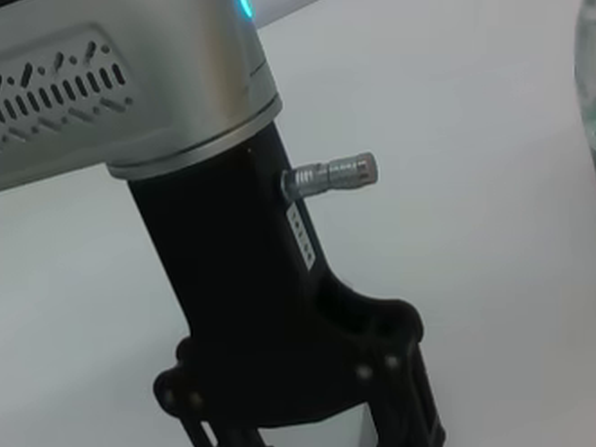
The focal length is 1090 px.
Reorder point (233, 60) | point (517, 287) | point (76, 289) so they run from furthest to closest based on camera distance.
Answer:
point (76, 289) → point (517, 287) → point (233, 60)

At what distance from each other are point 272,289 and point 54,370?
266mm

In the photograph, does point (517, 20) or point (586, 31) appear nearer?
point (586, 31)

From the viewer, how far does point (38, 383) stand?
549 mm

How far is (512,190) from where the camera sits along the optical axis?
55.4cm

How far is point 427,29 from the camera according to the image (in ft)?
2.428

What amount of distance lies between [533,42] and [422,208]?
0.550ft

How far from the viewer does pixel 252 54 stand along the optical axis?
0.979 ft

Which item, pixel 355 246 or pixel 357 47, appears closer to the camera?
pixel 355 246

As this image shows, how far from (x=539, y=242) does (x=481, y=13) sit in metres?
0.266

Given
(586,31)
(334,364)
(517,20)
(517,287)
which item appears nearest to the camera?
(334,364)

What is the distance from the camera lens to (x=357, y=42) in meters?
0.762

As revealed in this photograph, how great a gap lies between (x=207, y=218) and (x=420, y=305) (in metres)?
0.211

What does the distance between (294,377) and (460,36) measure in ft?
1.399

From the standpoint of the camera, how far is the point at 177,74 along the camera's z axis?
0.912ft

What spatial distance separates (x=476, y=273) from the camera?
508 millimetres

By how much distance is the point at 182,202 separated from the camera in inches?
12.16

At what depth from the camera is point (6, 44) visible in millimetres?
276

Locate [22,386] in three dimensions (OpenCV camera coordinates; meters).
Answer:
(-0.142, 0.084, 0.553)

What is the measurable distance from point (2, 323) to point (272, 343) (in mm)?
324

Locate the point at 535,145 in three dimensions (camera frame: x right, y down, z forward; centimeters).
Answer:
(12.3, -4.0, 58.2)

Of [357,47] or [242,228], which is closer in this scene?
[242,228]

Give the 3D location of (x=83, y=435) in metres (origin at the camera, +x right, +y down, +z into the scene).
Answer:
(-0.100, 0.099, 0.503)
